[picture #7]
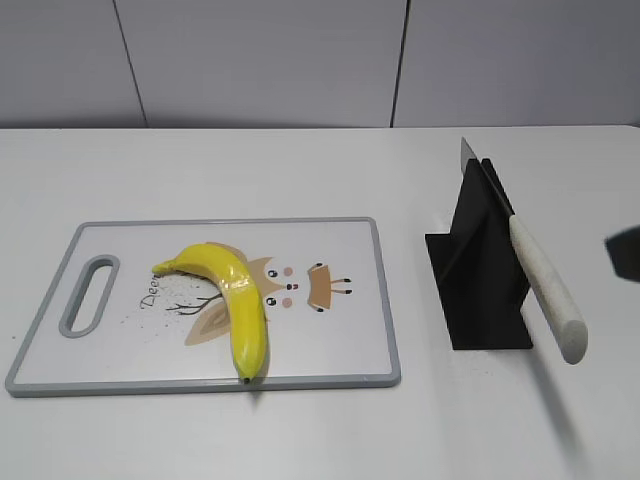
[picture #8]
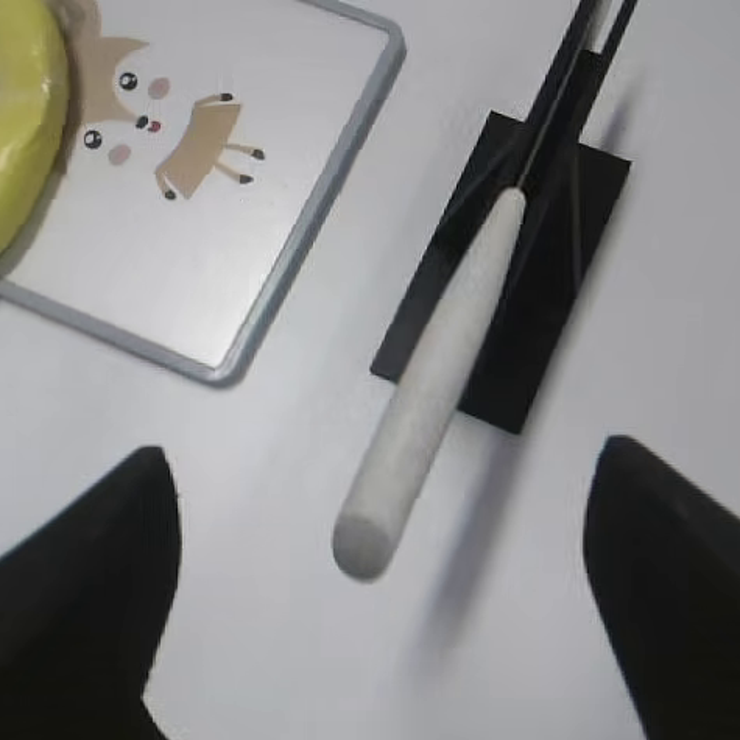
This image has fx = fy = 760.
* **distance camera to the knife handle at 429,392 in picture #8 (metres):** 0.22
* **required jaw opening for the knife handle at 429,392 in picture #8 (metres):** 0.02
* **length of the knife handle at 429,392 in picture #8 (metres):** 0.13
